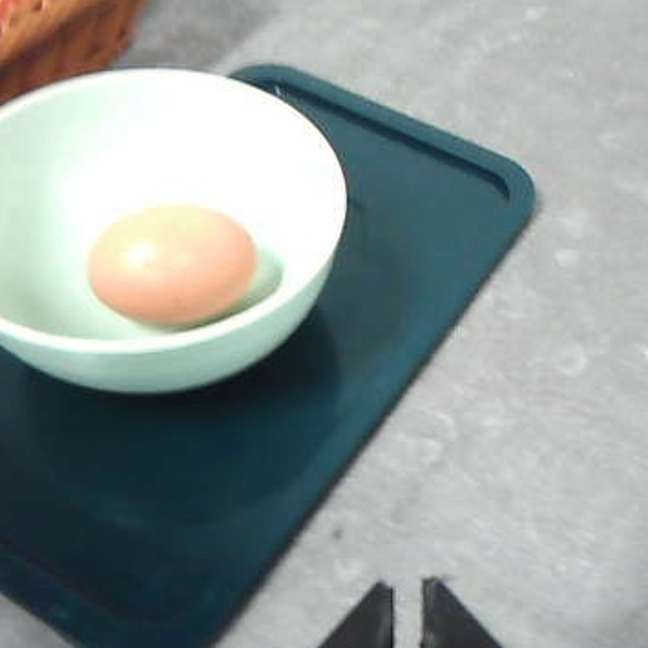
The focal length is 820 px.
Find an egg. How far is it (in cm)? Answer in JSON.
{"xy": [168, 265], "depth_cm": 28.0}
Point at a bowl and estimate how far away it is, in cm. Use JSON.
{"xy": [88, 148], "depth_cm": 31.0}
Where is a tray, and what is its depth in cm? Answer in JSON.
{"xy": [128, 517], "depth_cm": 27.1}
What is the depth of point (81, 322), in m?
0.304
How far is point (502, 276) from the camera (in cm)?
34.9
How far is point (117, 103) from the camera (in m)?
0.309
